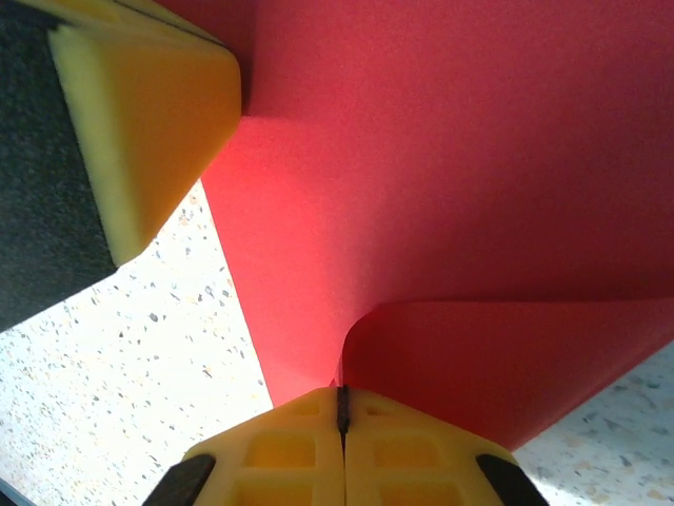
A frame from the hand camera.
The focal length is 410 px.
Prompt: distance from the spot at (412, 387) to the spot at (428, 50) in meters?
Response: Around 0.066 metres.

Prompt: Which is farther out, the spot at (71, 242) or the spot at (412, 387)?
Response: The spot at (412, 387).

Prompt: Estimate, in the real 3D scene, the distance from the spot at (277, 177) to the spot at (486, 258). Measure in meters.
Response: Around 0.045 metres.

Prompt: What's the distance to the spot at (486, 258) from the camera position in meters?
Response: Around 0.073 metres.

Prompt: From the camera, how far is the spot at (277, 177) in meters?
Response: Around 0.088 metres.

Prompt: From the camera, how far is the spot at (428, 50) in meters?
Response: Around 0.065 metres.

